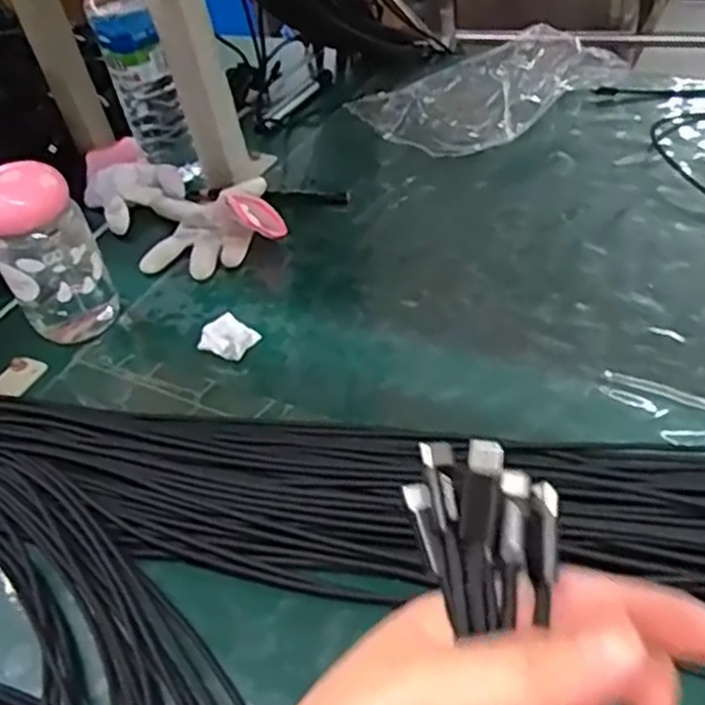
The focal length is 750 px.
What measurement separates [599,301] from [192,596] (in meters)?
0.36

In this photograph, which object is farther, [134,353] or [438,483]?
[134,353]

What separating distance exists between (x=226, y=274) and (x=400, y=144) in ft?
0.78

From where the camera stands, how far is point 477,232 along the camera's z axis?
663 mm

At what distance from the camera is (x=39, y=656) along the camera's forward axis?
408mm

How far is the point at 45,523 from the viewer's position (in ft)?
1.48

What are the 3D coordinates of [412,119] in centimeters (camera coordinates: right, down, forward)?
(6.5, -25.0, 81.9)

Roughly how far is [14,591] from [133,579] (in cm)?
7.0

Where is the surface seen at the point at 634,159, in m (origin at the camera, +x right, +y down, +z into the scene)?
(0.267, -0.182, 0.712)

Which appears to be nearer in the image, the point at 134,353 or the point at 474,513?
the point at 474,513

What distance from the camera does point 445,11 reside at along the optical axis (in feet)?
7.83

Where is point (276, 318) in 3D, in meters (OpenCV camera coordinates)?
(-0.062, -0.028, 0.616)

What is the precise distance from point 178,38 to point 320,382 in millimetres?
340

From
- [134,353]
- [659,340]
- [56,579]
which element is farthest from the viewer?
[134,353]

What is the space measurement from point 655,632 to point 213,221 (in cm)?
58.1

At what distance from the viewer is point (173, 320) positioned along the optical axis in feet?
2.05

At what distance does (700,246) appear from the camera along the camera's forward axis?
604mm

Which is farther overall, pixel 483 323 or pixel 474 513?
pixel 483 323

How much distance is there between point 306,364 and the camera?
0.57m

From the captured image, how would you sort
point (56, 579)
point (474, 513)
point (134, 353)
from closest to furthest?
point (474, 513), point (56, 579), point (134, 353)

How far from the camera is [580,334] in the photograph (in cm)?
54.4

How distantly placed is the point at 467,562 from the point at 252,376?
392mm

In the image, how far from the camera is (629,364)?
516 millimetres
